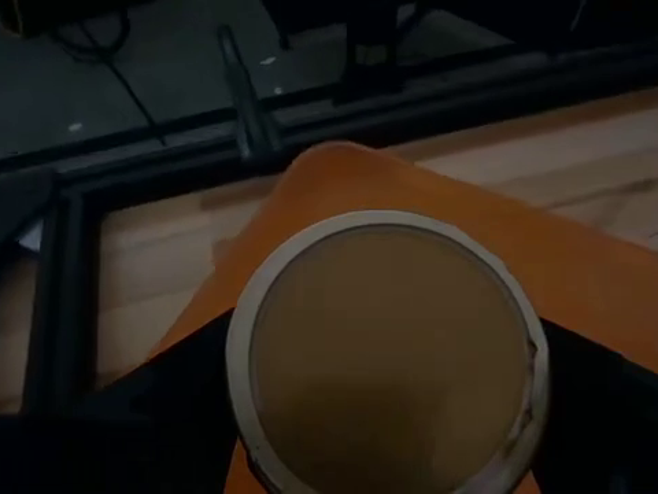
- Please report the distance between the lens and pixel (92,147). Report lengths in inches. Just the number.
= 57.6
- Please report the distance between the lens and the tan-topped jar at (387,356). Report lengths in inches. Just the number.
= 3.2
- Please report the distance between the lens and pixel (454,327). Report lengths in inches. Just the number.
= 3.3
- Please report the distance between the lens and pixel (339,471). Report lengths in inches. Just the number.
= 2.9
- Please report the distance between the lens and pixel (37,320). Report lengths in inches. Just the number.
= 7.9
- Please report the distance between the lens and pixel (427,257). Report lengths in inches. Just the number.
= 3.5
